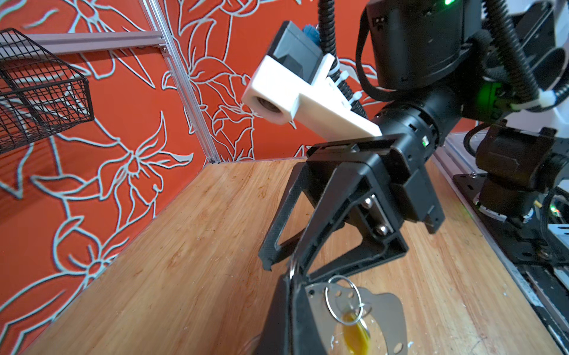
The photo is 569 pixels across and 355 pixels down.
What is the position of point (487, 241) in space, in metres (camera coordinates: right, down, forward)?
(0.310, 0.104, 0.312)

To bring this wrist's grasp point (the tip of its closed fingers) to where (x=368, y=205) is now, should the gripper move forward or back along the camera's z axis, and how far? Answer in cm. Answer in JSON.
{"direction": "forward", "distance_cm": 2.2}

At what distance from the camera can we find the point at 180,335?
0.291 meters

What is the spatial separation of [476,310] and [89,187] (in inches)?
27.78

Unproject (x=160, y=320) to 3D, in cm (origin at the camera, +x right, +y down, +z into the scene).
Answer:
(-20.4, 22.2, 31.5)

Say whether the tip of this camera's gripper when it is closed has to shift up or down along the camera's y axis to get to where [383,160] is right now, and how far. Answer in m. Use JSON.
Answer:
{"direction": "up", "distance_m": 0.057}

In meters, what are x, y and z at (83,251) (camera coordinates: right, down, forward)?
(-0.434, 0.160, 0.419)

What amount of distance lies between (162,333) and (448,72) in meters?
0.452

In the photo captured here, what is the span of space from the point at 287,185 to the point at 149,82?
0.626 m

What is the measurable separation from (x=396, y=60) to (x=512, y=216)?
13.95 inches

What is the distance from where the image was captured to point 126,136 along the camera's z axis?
51.2 cm

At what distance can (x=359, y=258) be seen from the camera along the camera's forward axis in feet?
0.406

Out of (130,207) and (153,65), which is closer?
(130,207)

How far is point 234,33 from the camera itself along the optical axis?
57.8 centimetres

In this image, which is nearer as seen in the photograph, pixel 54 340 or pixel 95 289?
pixel 54 340

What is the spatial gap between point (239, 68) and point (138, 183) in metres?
0.425

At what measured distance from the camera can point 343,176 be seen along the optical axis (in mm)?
117

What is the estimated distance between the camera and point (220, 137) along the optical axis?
77.6 centimetres

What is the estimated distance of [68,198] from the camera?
0.401m

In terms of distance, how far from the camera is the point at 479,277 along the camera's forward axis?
27.5cm

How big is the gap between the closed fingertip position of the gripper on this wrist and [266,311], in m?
0.248

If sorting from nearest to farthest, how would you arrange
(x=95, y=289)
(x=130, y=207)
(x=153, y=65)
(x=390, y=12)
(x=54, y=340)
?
1. (x=390, y=12)
2. (x=54, y=340)
3. (x=95, y=289)
4. (x=130, y=207)
5. (x=153, y=65)

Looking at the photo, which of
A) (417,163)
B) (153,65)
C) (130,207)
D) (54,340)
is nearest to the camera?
(417,163)

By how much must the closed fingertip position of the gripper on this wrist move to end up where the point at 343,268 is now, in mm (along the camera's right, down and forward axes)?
(34, 5, 27)

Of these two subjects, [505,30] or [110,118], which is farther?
[110,118]

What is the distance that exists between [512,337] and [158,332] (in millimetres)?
456

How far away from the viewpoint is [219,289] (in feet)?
1.104
